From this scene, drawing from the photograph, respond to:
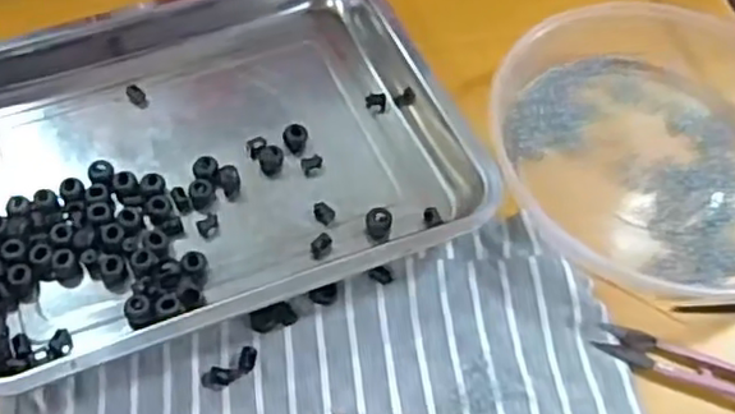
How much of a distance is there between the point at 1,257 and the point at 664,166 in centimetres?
44.6

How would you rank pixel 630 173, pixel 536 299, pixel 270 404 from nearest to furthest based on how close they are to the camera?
pixel 270 404 < pixel 536 299 < pixel 630 173

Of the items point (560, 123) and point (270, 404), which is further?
point (560, 123)

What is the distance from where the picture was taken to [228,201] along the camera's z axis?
0.53 m

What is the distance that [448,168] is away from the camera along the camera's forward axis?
54.5 cm

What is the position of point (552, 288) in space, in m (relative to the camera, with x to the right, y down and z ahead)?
(0.112, 0.049, 0.513)

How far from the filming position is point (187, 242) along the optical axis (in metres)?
0.50

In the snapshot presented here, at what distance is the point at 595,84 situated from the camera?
1.994 feet

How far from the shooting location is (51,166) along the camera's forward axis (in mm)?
524

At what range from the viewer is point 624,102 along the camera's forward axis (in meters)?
0.61

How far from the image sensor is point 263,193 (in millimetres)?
533

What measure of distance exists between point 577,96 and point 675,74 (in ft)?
0.27

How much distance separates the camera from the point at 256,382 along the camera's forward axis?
472 millimetres

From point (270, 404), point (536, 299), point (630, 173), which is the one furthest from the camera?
point (630, 173)

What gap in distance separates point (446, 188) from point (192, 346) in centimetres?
19.7

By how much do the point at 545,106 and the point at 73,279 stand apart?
34.9 cm

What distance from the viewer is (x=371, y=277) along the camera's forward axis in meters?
0.51

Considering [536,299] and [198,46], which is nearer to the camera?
[536,299]

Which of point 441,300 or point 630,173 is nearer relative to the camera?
point 441,300

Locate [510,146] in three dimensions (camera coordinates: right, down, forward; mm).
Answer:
(98, -43, 570)

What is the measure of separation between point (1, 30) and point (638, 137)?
48.2 cm

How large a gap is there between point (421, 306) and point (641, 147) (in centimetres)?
20.2

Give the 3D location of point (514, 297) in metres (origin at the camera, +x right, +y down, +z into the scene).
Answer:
(0.090, 0.056, 0.519)
